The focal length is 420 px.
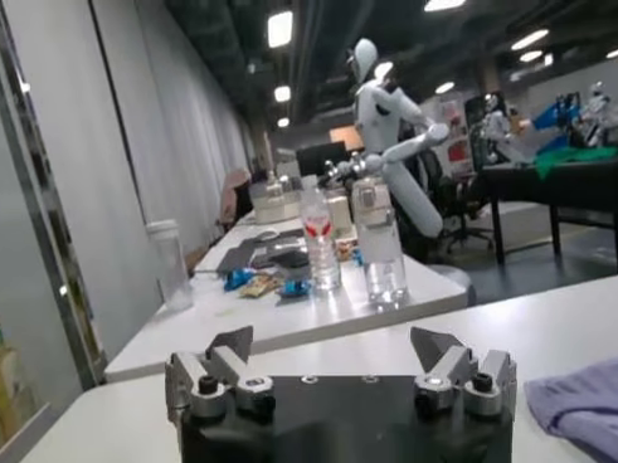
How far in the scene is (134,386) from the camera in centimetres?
55.0

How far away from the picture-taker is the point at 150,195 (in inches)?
123.08

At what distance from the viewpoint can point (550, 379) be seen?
0.38 meters

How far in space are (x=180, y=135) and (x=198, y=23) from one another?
78.75 inches

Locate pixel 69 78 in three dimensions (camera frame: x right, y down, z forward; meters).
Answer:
(-1.340, -0.854, 2.306)

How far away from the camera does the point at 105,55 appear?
9.322 ft

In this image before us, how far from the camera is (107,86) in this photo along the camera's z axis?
2.79m

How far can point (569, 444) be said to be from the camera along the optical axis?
0.31m

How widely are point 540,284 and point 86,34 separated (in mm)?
3338

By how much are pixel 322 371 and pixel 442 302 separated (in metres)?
0.25

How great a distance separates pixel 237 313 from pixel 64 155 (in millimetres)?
1776

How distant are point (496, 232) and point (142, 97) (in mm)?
3021

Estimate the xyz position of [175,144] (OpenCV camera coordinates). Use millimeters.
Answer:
(-1316, -858, 4082)

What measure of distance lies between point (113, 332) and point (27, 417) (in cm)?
163.2

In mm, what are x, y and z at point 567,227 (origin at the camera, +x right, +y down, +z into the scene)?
(2355, -39, 3784)

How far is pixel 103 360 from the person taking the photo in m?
0.68

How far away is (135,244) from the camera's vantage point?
2.65m

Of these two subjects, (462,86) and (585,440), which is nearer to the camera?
(585,440)

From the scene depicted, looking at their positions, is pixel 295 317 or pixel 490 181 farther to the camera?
pixel 490 181

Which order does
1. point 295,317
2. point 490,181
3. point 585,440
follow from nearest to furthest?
1. point 585,440
2. point 295,317
3. point 490,181

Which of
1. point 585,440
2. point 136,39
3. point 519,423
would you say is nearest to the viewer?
point 585,440

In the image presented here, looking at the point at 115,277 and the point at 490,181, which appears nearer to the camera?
the point at 115,277

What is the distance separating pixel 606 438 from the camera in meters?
0.29
